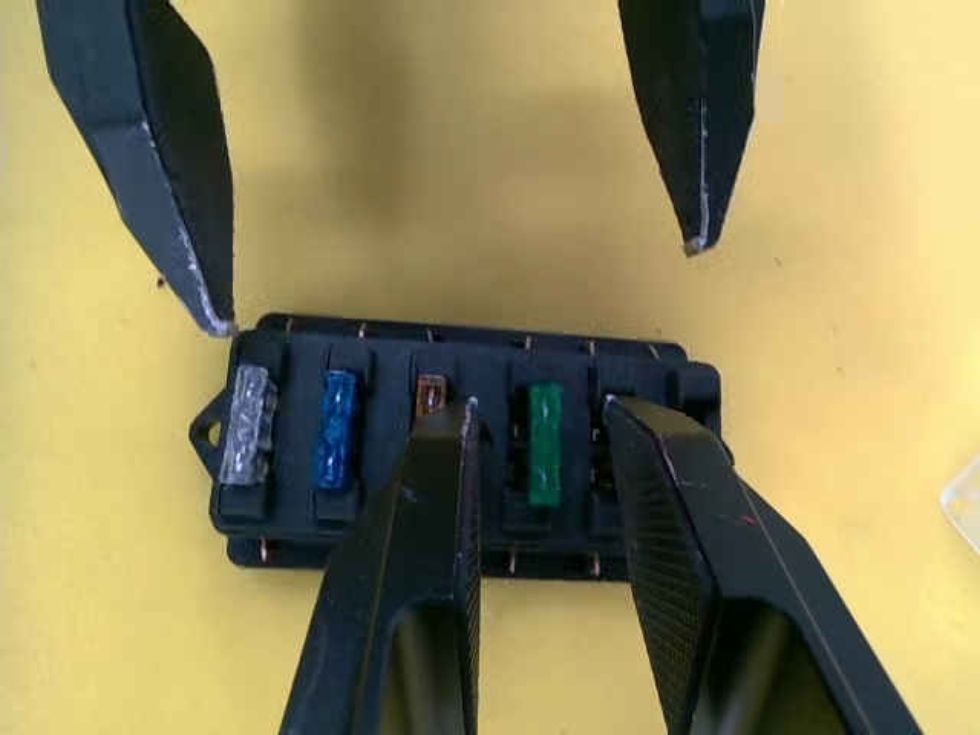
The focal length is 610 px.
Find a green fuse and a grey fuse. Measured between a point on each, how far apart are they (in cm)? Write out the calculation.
Green fuse: at (542, 446), depth ≈ 10.5 cm
Grey fuse: at (245, 423), depth ≈ 10.1 cm
Difference across the image ≈ 5.0 cm
Depth difference = 10.5 - 10.1 = 0.4 cm
Total distance = √(difference across the image² + depth difference²) = √(5.0² + 0.4²) = 5.0 cm
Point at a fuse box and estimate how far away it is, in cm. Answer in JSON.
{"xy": [501, 524], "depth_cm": 10.6}
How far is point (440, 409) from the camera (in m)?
0.103
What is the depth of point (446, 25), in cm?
14.6
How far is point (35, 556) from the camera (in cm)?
11.6
